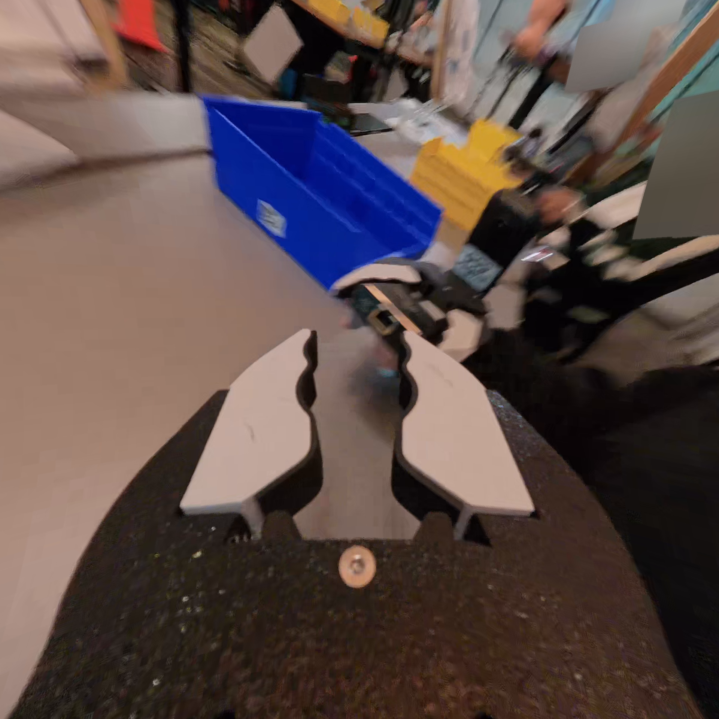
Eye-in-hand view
What distance is point 711,4 from the camera at? 272.8 centimeters
I'd like to know how much farther point 621,134 is than point 78,450 from where the camera is. 236.6 centimeters
how about point 486,253, is it farther than 40 centimeters from the camera
Answer yes or no. no
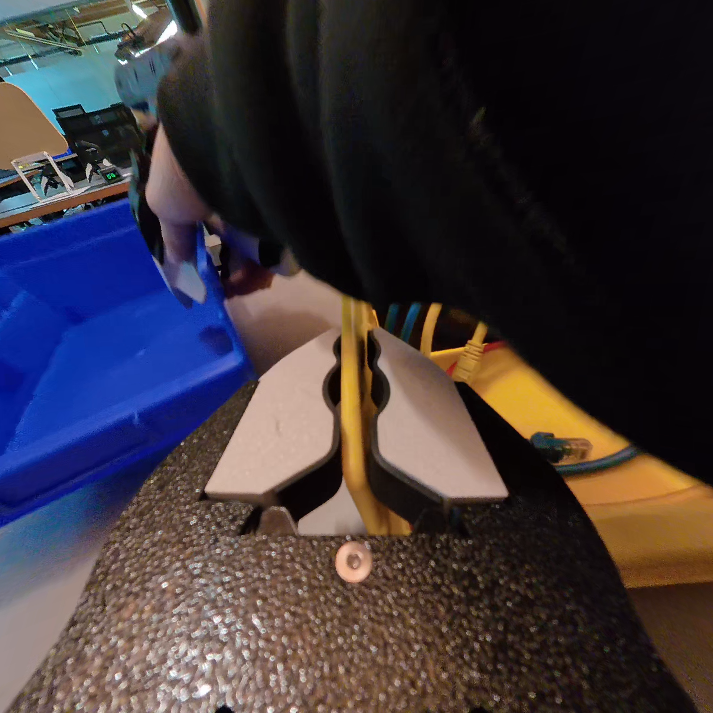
What distance is point 611,22 from the camera at? 2.7 centimeters
how about point 643,565, is it farther than 6 centimeters from the camera
Answer yes or no. yes
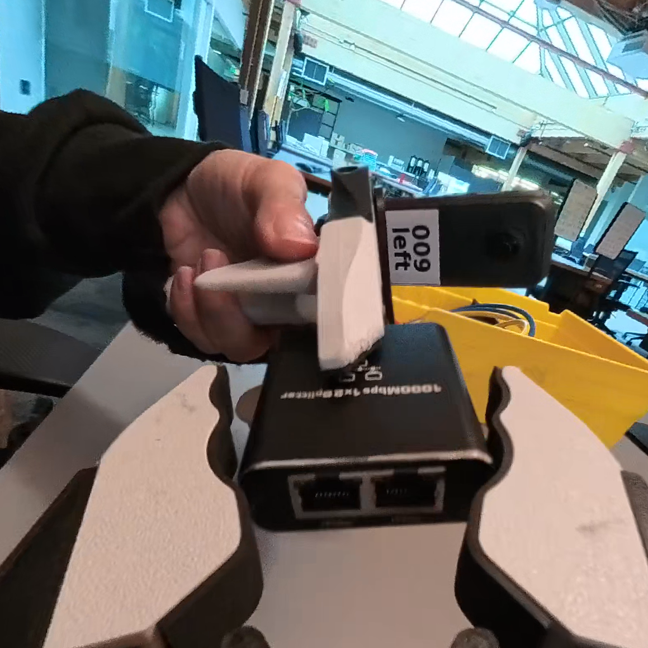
What distance is point 488,501 from the camera at? 7.5 centimeters
how about point 147,253, is it farther than 40 centimeters from the camera
Answer yes or no. no
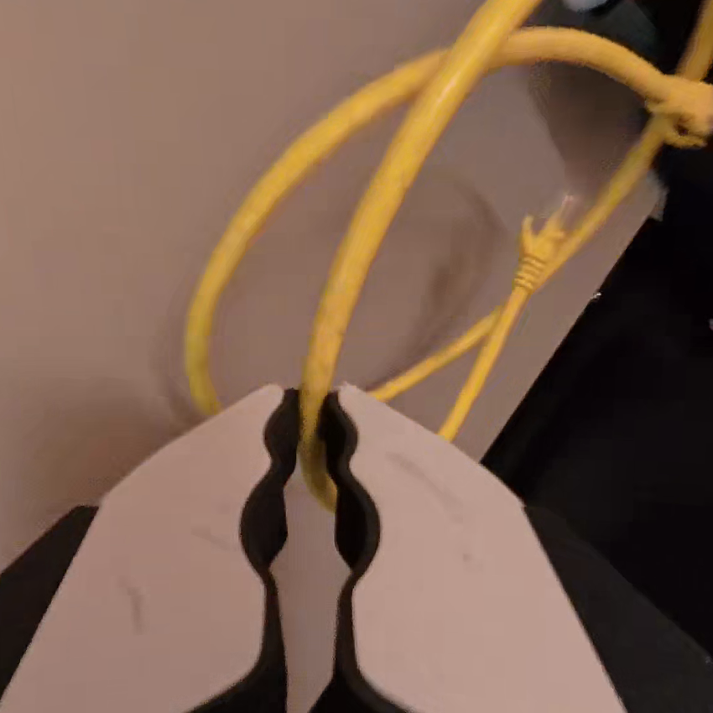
What distance is point 236,369 from the camera at? 26.5 centimeters
how about point 493,430, is it farther than 60 centimeters from the camera
Answer yes or no. no
